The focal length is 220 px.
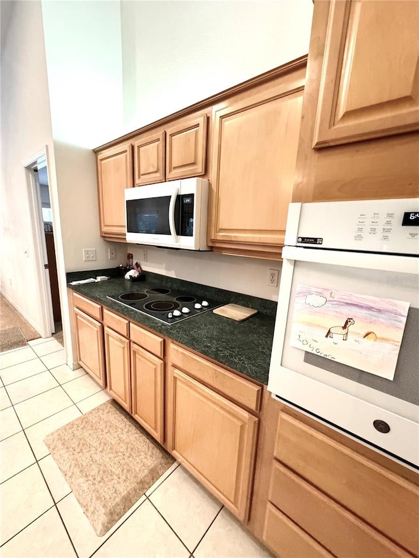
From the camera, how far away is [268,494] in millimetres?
943

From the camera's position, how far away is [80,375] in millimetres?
2260

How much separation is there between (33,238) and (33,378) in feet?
5.10

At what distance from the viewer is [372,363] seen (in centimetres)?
60

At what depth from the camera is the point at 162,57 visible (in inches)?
75.0

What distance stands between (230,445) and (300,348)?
0.67 meters

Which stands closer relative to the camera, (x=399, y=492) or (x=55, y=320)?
(x=399, y=492)

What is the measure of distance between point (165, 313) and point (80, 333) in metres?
1.21

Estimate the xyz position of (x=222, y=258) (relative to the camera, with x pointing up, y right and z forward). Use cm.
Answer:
(16, 10, 170)

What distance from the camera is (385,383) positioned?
595mm

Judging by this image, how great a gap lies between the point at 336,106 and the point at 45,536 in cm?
215

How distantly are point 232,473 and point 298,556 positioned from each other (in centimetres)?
34

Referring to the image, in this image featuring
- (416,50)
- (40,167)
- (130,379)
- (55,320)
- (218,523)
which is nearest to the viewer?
(416,50)

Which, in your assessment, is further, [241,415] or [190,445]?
[190,445]

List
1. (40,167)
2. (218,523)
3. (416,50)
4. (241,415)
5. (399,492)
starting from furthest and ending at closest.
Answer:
1. (40,167)
2. (218,523)
3. (241,415)
4. (399,492)
5. (416,50)

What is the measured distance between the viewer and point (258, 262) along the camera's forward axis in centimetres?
153

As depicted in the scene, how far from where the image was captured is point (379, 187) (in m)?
0.60

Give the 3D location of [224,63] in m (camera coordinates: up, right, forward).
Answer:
(1.49, 0.11, 1.55)

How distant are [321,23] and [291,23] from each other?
0.93 m

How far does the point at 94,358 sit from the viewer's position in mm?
1981

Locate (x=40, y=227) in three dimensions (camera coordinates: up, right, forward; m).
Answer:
(0.61, -1.99, 2.64)

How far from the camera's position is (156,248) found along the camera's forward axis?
221 centimetres
